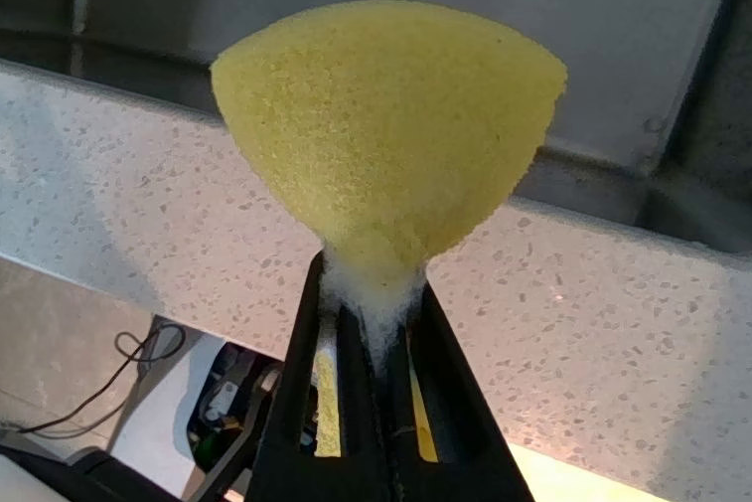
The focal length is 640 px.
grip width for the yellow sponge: 42 mm
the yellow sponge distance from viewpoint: 94 mm
